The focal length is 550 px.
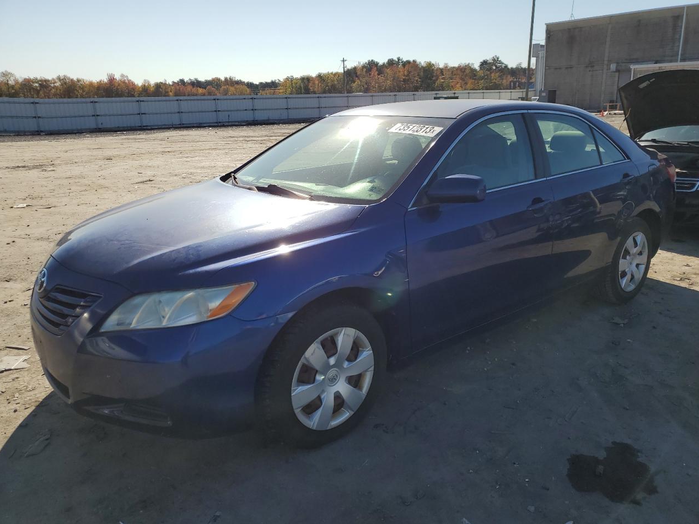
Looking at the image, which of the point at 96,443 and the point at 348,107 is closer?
the point at 96,443

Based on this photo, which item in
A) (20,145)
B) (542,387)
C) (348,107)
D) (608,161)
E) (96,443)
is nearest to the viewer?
(96,443)

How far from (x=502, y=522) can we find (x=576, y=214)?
2419 millimetres

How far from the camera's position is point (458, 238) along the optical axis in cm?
323

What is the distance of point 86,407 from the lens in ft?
8.27

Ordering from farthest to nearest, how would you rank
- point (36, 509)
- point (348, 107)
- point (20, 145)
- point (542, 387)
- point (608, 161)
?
point (348, 107)
point (20, 145)
point (608, 161)
point (542, 387)
point (36, 509)

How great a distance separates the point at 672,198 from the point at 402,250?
349 centimetres

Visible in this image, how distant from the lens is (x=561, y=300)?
494cm

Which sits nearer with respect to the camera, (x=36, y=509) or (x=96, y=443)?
(x=36, y=509)

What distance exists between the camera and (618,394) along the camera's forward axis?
342 cm

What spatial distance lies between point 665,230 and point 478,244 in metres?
2.81

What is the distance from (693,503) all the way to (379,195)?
6.96ft

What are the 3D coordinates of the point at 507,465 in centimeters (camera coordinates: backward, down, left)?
(-275, 103, -80)

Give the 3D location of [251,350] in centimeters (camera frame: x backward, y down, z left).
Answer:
(-247, 40, 44)

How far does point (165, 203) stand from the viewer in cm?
352

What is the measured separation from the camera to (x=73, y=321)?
254 cm

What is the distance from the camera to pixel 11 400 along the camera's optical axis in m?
3.36

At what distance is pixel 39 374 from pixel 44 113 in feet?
96.8

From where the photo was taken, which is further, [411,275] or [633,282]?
[633,282]

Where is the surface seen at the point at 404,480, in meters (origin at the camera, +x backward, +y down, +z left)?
(-2.64, 1.06, -0.27)

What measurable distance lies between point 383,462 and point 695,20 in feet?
171

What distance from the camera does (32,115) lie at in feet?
92.2

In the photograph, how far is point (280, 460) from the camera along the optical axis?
2805 mm
